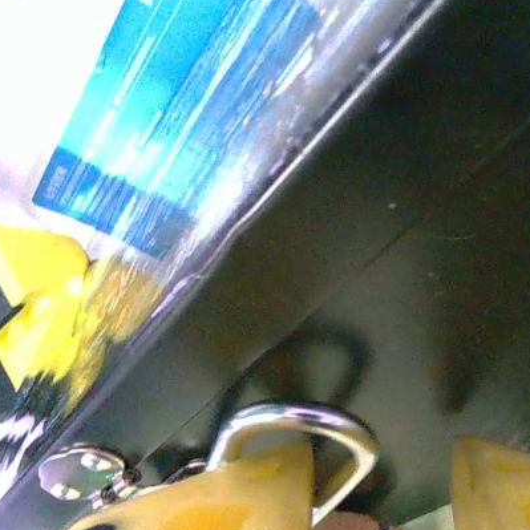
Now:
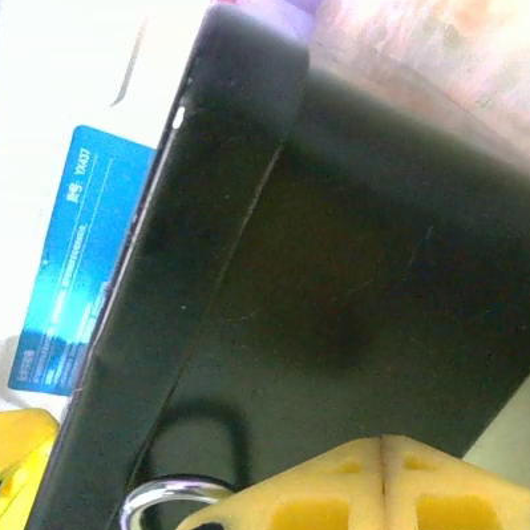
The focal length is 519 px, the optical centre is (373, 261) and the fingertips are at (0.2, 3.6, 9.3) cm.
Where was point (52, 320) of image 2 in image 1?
[93, 142]
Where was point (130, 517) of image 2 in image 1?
[235, 434]
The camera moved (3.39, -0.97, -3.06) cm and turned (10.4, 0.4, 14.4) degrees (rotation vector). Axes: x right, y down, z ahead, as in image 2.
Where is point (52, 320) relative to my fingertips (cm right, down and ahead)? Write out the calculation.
Same point in image 1: (93, 142)
Lens distortion: small
With the camera's turn undone = (93, 142) rotated by (-10.4, -0.4, -14.4) degrees = (83, 309)
Parallax in x = 83 - 52 = 31 px
Pixels from centre = 83 - 373 = -290 px
Depth = (focal length * move right - pixels from centre * move ahead) / parallax = (519 * 3.39 - (-290) * (-3.06)) / 31 = (1759.41 - 887.4) / 31 = 872.01 / 31 = 28.1 cm
Right of the camera ≈ -17.5 cm
Down from the camera ≈ 3.3 cm
From the fingertips = (right, down, depth) - fingertips = (-17.5, 3.3, 28.1) - (0.2, 3.6, 9.3) = (-17.7, -0.3, 18.8) cm
Would the fingertips close on that exact spot? no
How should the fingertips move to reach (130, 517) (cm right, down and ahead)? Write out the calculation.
Same point in image 1: (235, 434)
Lens distortion: small
With the camera's turn undone = (235, 434) rotated by (-10.4, -0.4, -14.4) degrees = (283, 580)
Parallax in x = 283 - 130 = 153 px
Pixels from centre = 283 - 373 = -90 px
Depth = (focal length * move right - pixels from centre * move ahead) / parallax = (519 * 3.39 - (-90) * (-3.06)) / 153 = (1759.41 - 275.4) / 153 = 1484.01 / 153 = 9.7 cm
Right of the camera = (x - centre x) * depth / focal length = (130 - 373) * 9.7 / 519 = -4.5 cm
Down from the camera = (y - centre y) * depth / focal length = (517 - 261) * 9.7 / 519 = 4.8 cm
From the fingertips = (right, down, depth) - fingertips = (-4.5, 4.8, 9.7) - (0.2, 3.6, 9.3) = (-4.7, 1.2, 0.4) cm
Would the fingertips close on that exact spot? maybe
